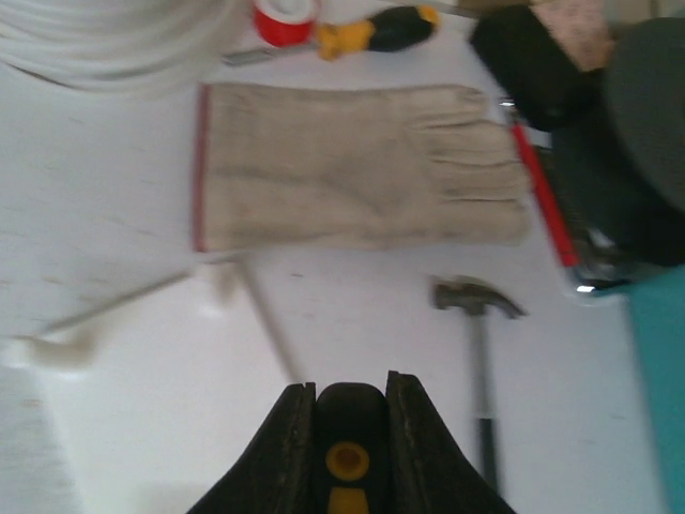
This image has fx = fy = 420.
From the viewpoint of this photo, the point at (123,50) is 0.265 m away.
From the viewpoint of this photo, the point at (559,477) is 0.273 m away.
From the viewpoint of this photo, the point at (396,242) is 0.282 m away.
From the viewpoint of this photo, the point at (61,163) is 0.268 m away.
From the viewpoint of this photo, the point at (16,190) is 0.256 m away.
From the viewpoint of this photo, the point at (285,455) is 0.059 m away.
